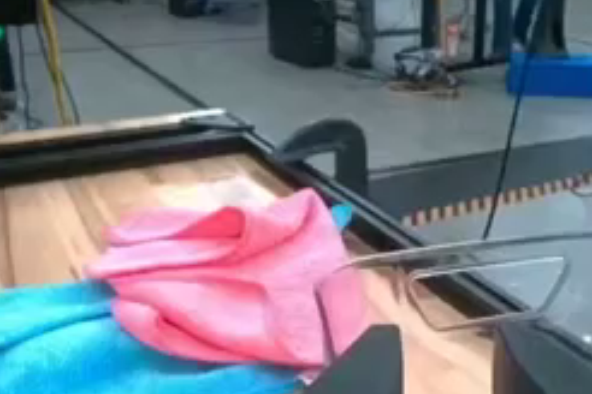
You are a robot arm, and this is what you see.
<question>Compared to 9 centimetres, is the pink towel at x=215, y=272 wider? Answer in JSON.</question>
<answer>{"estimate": true}</answer>
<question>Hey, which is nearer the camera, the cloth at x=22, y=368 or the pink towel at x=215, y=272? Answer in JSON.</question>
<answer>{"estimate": "cloth"}</answer>
